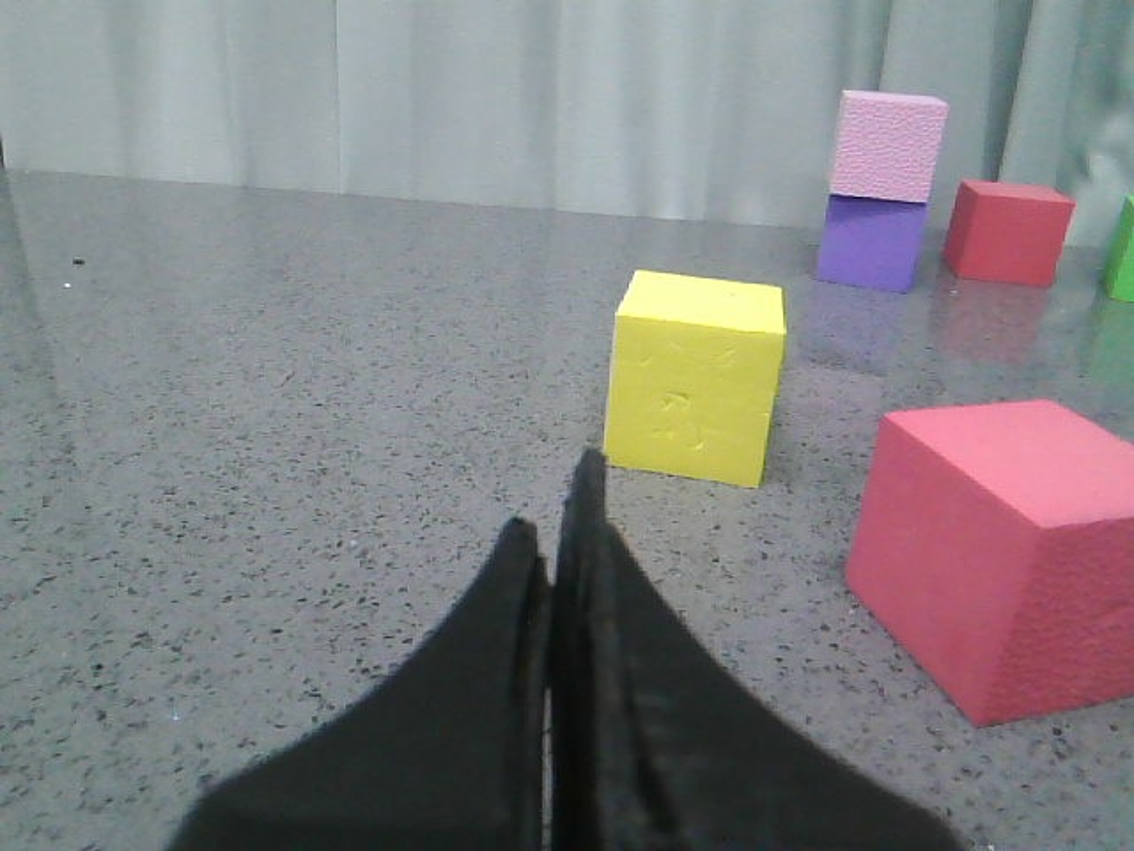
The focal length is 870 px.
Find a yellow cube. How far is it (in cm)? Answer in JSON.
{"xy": [699, 341], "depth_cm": 30.6}
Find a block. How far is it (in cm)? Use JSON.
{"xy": [989, 559], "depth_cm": 21.3}
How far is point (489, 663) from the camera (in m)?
0.080
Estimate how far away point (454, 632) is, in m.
0.088
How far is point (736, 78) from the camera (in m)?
0.707
